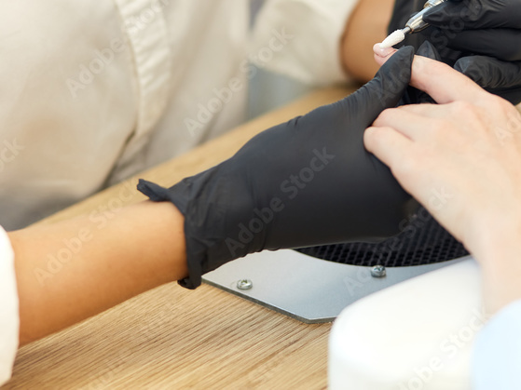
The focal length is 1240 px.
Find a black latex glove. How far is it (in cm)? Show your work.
Location: (296, 184)
Opposite edges: (187, 240), (411, 70)
Span in the image = sqrt((411 - 187)^2 + (240 - 70)^2) = 281 px
Real span ≈ 15.5 cm
Distance = focal length * real span / span in the image = 1240 * 15.5 / 281 = 68.4 cm
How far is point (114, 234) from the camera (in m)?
0.700
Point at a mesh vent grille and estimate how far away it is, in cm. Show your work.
Location: (398, 248)
Opposite edges: (299, 251), (459, 242)
Span in the image = sqrt((459 - 299)^2 + (251 - 242)^2) = 160 px
Real span ≈ 9.9 cm
Distance = focal length * real span / span in the image = 1240 * 9.9 / 160 = 76.7 cm
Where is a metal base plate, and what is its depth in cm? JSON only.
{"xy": [357, 282], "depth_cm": 73.3}
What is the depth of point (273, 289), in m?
0.732
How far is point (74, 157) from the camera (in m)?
0.905
